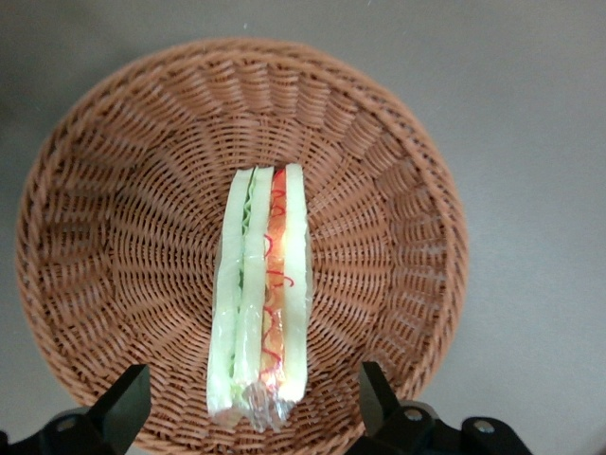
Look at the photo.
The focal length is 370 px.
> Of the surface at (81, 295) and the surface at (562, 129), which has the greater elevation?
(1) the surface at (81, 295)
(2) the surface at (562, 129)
(1)
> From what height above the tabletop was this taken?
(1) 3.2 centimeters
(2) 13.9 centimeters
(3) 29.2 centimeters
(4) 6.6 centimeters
(3)
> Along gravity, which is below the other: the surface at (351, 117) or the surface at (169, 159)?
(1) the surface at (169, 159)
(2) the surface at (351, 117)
(1)
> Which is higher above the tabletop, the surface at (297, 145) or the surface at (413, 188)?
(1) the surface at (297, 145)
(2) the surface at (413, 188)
(2)
